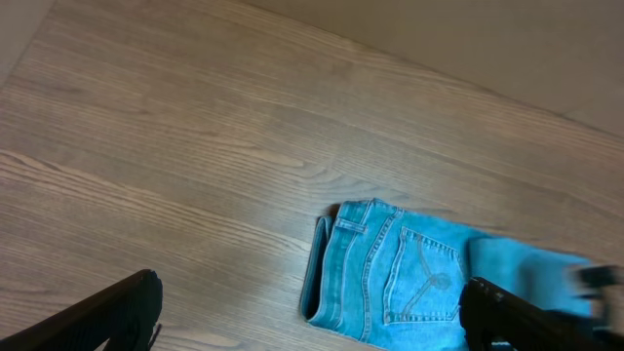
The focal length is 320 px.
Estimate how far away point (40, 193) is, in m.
0.453
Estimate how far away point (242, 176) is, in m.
0.504
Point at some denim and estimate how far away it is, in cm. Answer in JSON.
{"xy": [397, 257], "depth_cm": 48.6}
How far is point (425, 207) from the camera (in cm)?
54.1
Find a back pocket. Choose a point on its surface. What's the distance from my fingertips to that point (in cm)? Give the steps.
Where the fingertips would meet: pixel (310, 288), depth ≈ 9.5 cm
Back pocket: pixel (425, 282), depth ≈ 48.9 cm
Ahead = object depth − fingertip depth = 48.9 − 9.5 = 39.4 cm
Right of the fingertips ≈ 17.5 cm
Down from the fingertips ≈ 13.1 cm
Total distance = √(ahead² + right² + down²) = √(39.4² + 17.5² + 13.1²) = 45.1 cm
